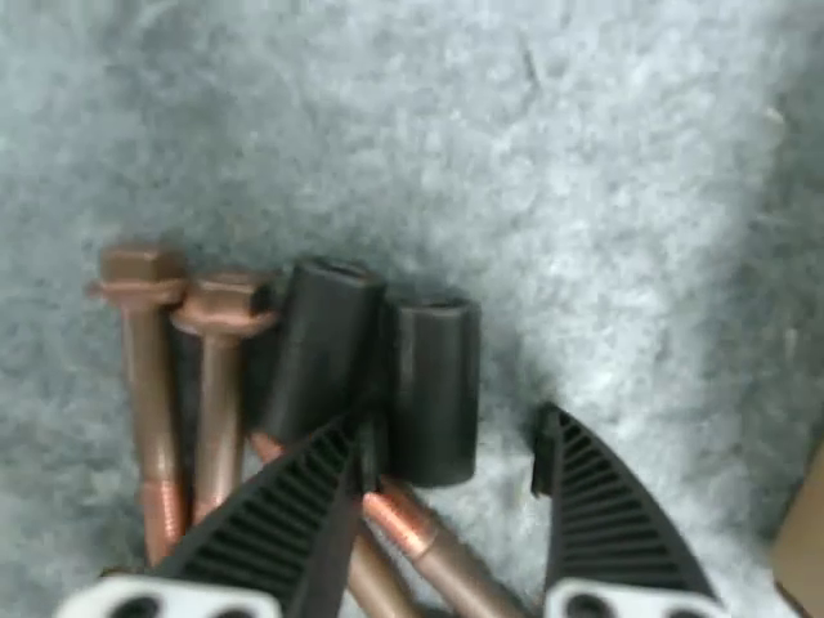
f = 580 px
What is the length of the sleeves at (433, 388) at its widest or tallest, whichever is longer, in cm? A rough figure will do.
roughly 4cm

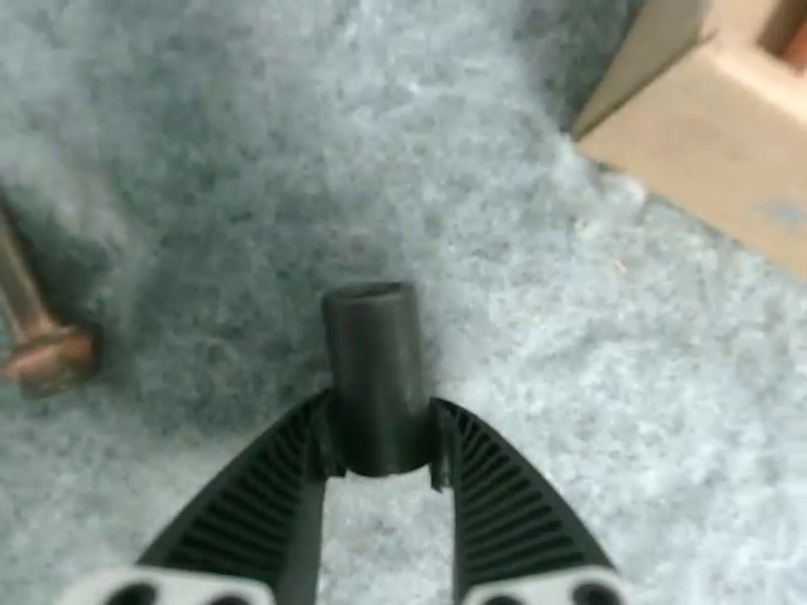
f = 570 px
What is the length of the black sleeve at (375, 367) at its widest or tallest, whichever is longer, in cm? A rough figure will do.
roughly 4cm

